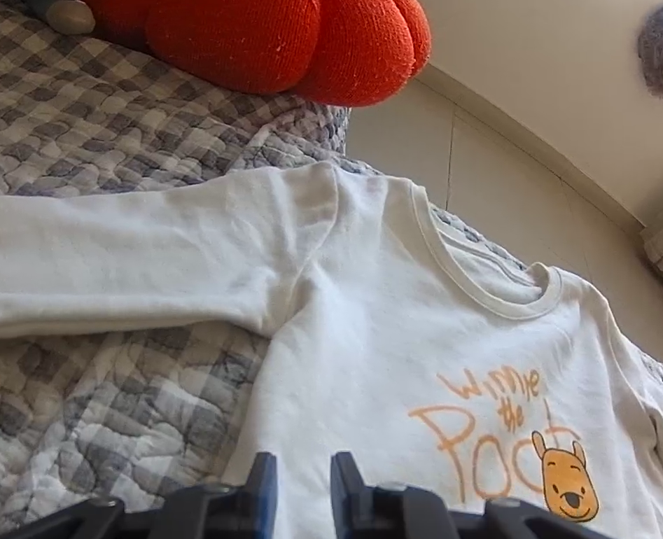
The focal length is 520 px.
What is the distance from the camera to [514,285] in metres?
0.381

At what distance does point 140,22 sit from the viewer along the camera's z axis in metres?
0.373

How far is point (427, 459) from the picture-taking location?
23.1 cm

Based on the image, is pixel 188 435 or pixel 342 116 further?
pixel 342 116

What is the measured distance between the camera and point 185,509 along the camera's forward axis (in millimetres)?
87

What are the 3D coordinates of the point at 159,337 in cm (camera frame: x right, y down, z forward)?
(-7.4, 2.8, 21.6)

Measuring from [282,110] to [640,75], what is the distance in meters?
2.094

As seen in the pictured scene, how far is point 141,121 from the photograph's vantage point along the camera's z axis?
0.329 m

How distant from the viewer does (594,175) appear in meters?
2.163

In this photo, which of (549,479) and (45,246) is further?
(549,479)

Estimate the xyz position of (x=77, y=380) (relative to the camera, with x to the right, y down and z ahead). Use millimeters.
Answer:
(-102, 42, 189)

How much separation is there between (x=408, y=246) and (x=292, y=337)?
145 mm

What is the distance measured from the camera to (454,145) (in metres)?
1.758

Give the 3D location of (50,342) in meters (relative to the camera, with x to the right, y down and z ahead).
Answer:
(-0.118, 0.028, 0.197)

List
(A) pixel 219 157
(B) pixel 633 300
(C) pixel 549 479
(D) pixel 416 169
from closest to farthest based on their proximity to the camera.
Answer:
1. (C) pixel 549 479
2. (A) pixel 219 157
3. (D) pixel 416 169
4. (B) pixel 633 300

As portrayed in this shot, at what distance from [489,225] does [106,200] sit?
1345mm

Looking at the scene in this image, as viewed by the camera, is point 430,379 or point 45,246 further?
point 430,379

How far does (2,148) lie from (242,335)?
191 mm

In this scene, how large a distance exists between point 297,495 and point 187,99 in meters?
0.316

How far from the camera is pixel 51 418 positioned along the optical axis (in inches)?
6.82

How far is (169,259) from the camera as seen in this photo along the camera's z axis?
246 millimetres

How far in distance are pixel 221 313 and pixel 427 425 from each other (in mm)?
114

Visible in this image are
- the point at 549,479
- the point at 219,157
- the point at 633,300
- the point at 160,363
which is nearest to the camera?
the point at 160,363
